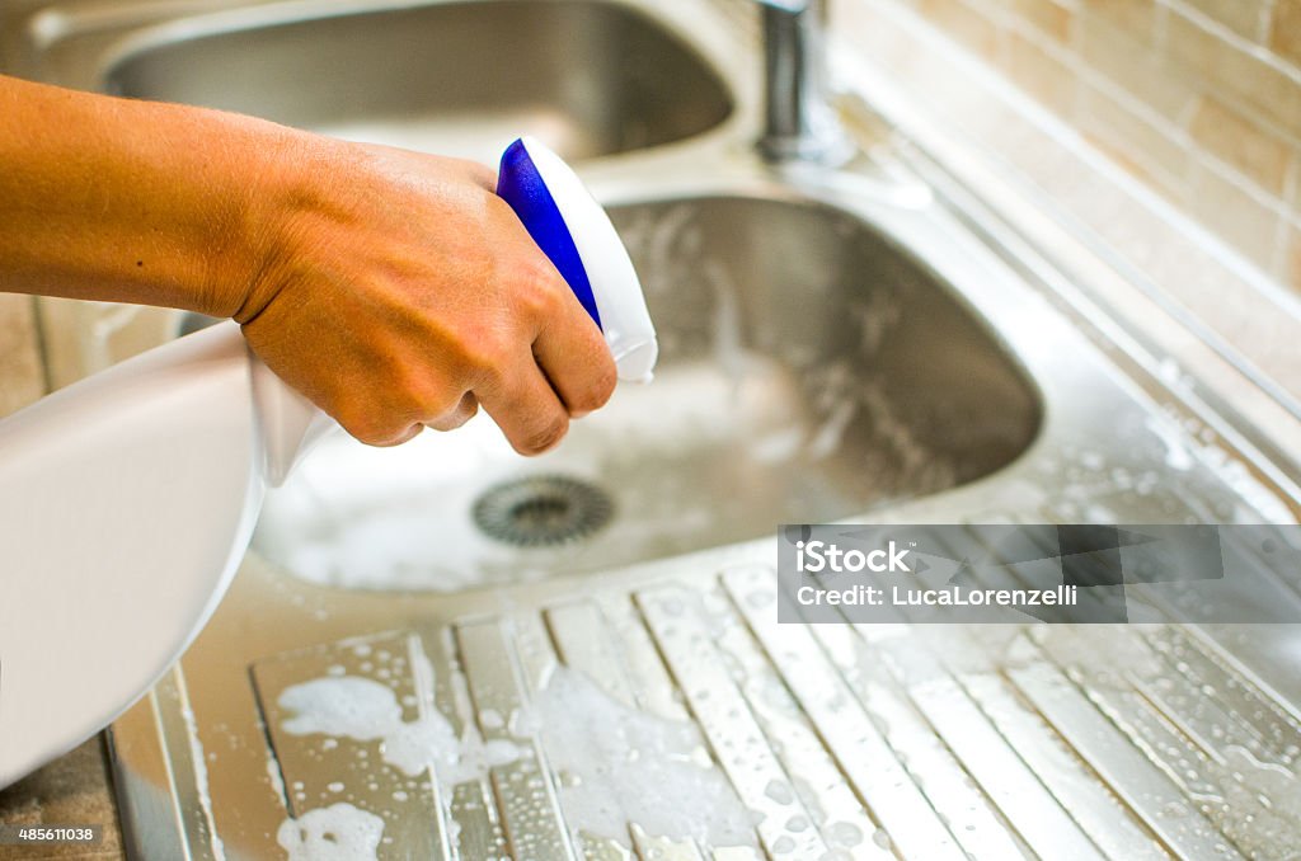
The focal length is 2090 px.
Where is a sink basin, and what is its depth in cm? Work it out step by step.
Location: (709, 431)
Endpoints: (267, 554), (976, 320)
Span in the image = √((976 − 267)² + (554 − 320)²) = 747 px
Physical span ≈ 39.4 cm
Depth = focal length × physical span ÷ span in the image = 2090 × 39.4 ÷ 747 = 110.2 cm
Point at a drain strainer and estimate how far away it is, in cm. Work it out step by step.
Location: (543, 509)
Endpoints: (475, 514), (613, 506)
Span in the image = √((613 − 475)² + (514 − 506)²) = 138 px
Physical span ≈ 7.3 cm
Depth = focal length × physical span ÷ span in the image = 2090 × 7.3 ÷ 138 = 110.6 cm
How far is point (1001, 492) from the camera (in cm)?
85.7
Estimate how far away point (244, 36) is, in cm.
131.6
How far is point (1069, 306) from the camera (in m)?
0.95
